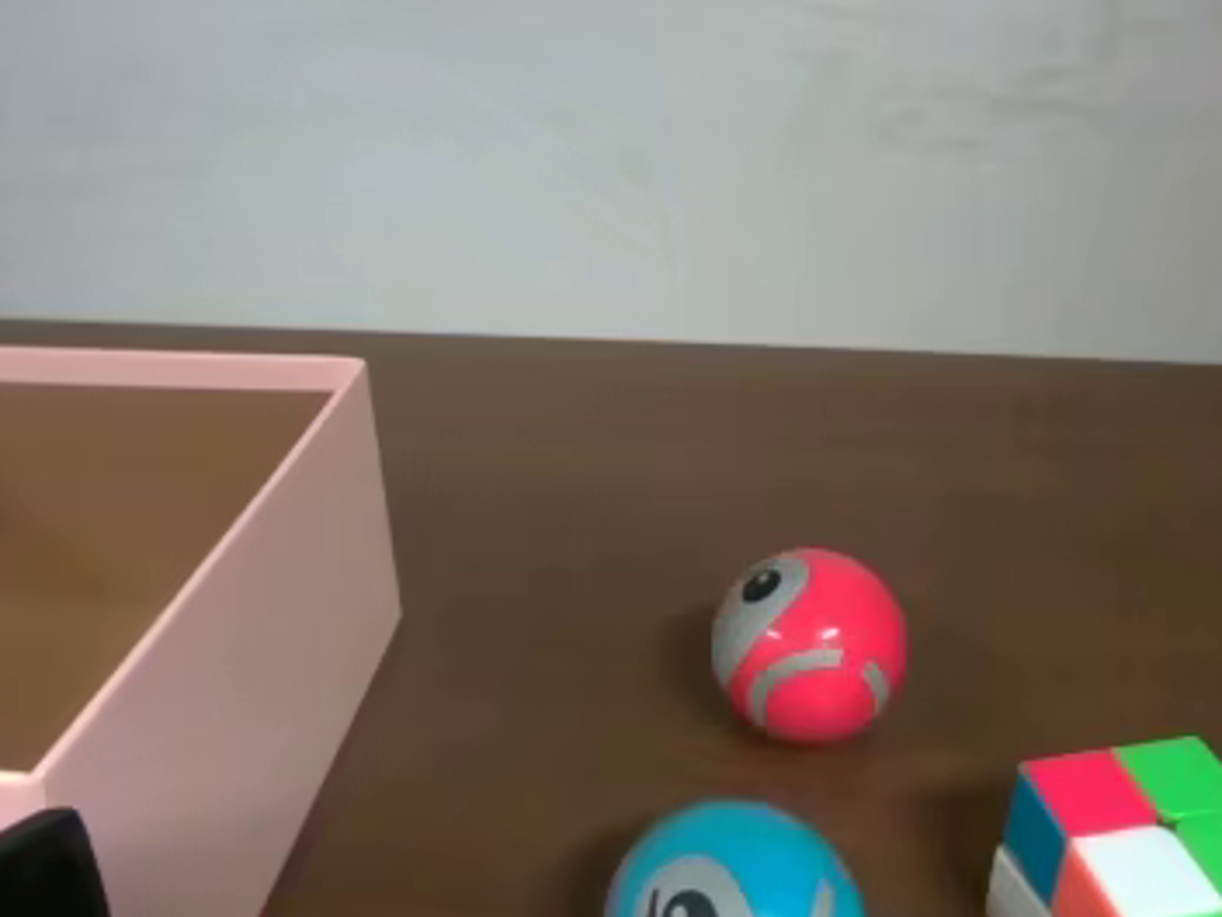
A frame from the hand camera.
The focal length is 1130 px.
[request] If a zoomed-in crop is centered on the colour cube at (1136, 894) and I want it on the red ball instead, which way do I slide the crop, left or right?
A. right
B. left
[reply] B. left
[request] For a vector drawn from the colour cube at (1136, 894) to the red ball in image coordinates, does its horizontal component point left or right?
A. right
B. left
[reply] B. left
